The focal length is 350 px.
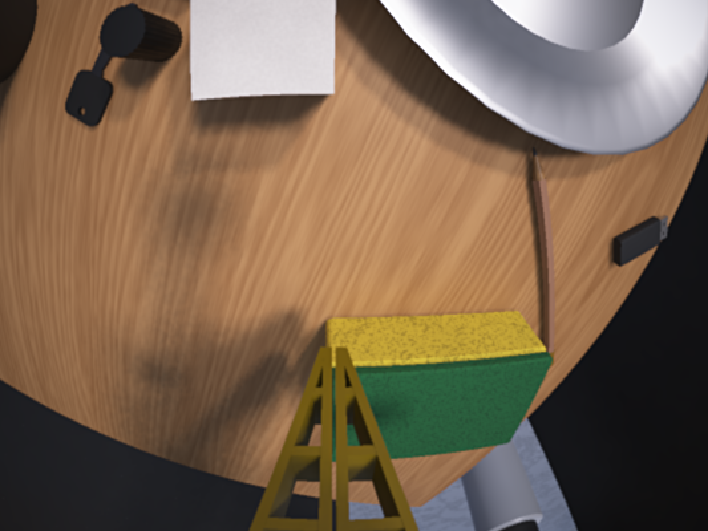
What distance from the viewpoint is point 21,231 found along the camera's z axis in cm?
12.9

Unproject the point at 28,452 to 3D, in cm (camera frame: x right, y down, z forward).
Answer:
(-43.3, 25.6, 27.6)

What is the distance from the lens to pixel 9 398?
0.312 meters

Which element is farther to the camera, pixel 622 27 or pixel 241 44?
pixel 622 27

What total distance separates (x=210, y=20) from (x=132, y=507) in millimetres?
511

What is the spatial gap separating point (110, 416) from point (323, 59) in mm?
266

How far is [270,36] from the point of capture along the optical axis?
77 mm

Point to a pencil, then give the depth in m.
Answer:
(545, 251), 0.153 m

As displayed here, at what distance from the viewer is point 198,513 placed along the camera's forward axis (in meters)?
0.354

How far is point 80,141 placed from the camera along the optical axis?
0.115 metres

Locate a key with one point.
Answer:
(90, 92)

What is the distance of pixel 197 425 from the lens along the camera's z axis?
202 mm

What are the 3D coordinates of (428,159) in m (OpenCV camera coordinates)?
(0.030, -0.042, 0.135)

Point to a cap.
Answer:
(140, 35)

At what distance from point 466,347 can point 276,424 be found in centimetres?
13.0

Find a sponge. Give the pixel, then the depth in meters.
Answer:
[441,379], 0.136 meters

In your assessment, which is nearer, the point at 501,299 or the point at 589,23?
the point at 589,23

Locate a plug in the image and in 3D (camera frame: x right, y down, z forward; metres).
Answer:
[639,239], at (0.162, -0.015, 0.153)

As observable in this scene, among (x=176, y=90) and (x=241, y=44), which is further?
(x=176, y=90)

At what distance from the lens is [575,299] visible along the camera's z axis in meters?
0.176

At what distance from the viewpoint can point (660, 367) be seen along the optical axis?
31.9 cm

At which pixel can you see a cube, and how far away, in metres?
(263, 28), 0.075 metres

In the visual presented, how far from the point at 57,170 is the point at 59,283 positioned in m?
0.066
